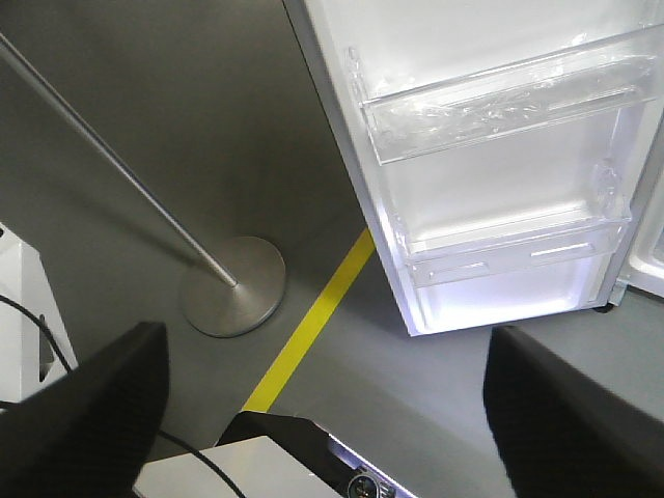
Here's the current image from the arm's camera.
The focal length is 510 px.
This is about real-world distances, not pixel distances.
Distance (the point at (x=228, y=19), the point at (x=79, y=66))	0.7 m
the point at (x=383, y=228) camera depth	0.7 m
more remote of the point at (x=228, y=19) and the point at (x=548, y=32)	the point at (x=228, y=19)
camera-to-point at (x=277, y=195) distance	1.5 m
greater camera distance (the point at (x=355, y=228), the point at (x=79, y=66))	the point at (x=79, y=66)
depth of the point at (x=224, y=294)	1.3 m
